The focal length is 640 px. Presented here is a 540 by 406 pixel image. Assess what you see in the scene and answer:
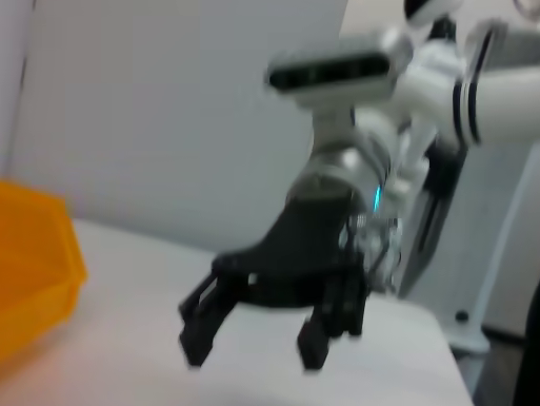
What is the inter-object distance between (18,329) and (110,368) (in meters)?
0.091

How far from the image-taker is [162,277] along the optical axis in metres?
0.744

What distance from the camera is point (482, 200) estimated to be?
2.080 m

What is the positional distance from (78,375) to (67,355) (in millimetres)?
31

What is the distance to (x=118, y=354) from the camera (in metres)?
0.551

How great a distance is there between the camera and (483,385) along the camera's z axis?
2528 mm

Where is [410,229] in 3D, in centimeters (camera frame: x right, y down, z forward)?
(46.2, 8.7, 212.7)

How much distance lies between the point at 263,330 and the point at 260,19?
1.335ft

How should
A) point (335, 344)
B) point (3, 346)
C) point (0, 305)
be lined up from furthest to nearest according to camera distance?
point (335, 344), point (0, 305), point (3, 346)

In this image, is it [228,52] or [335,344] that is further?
[228,52]

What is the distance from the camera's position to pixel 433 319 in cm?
81.9

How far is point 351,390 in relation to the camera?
1.927 ft

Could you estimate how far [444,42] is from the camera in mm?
2037

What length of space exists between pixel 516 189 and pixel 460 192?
0.172 metres

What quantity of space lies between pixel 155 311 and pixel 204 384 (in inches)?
5.32

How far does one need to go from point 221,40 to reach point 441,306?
1.591m

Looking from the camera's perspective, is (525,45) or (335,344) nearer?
(335,344)

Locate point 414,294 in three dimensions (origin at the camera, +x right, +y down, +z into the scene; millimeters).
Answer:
(486, 309, 2176)

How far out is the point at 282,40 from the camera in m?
0.839

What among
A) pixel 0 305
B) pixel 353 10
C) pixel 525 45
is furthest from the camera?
pixel 353 10

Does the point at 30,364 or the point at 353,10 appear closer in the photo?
the point at 30,364

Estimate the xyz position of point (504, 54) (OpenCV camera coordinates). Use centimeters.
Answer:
(70.7, -44.8, 196.2)

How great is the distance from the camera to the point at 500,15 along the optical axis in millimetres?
2627
